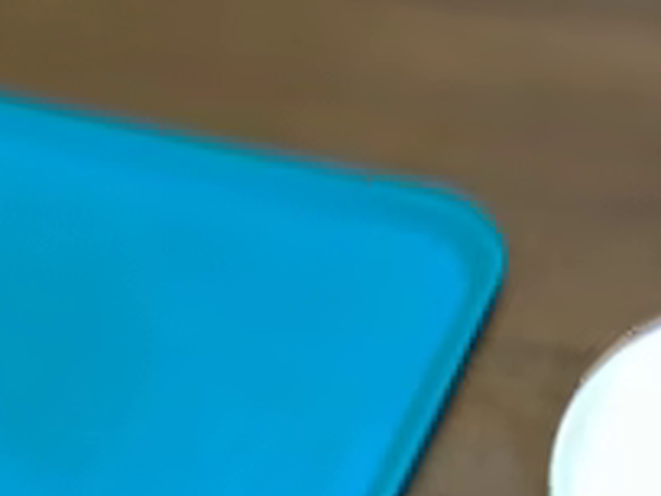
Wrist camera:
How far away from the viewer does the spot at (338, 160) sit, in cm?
57.0 centimetres
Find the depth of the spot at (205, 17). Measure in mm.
688 millimetres
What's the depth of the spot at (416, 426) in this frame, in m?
0.421 metres
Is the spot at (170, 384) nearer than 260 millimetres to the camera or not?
No
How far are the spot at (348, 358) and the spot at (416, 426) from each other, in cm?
5.2 centimetres
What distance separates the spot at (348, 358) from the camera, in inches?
18.1 inches
